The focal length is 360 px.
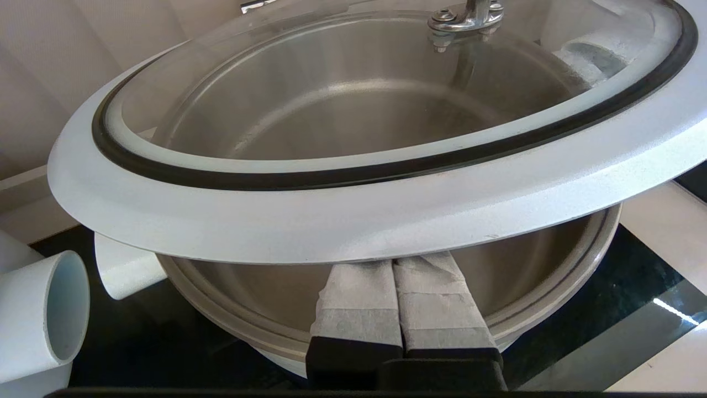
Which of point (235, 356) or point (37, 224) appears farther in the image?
point (37, 224)

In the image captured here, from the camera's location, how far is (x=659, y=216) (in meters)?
0.330

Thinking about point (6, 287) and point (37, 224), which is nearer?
point (6, 287)

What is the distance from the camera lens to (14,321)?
0.207 m

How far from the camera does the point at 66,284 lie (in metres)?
0.235

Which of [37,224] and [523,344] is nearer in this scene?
[523,344]

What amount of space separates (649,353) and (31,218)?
0.581m

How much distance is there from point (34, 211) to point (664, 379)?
1.944 ft

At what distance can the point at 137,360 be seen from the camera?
0.907 feet

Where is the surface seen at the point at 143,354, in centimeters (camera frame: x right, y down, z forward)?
(-16.6, 11.8, 27.9)

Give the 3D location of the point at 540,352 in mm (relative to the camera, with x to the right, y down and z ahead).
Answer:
(139, 112, 267)

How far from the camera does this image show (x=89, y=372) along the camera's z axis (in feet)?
0.898

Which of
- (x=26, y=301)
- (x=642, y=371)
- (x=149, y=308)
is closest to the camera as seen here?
(x=26, y=301)

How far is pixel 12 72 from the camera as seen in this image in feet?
1.105

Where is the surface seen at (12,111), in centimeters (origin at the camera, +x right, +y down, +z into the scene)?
(-34.3, -9.3, 35.6)

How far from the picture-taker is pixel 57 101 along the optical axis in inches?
14.52

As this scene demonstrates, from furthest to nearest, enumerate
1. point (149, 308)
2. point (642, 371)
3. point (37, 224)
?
point (37, 224) → point (149, 308) → point (642, 371)

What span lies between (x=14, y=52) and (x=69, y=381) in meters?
0.298

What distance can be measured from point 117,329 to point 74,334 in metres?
0.074

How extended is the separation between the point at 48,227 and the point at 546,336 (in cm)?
48.0

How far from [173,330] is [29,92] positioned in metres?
0.285

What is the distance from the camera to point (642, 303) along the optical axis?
28.3cm

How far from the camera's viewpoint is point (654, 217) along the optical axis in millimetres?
329
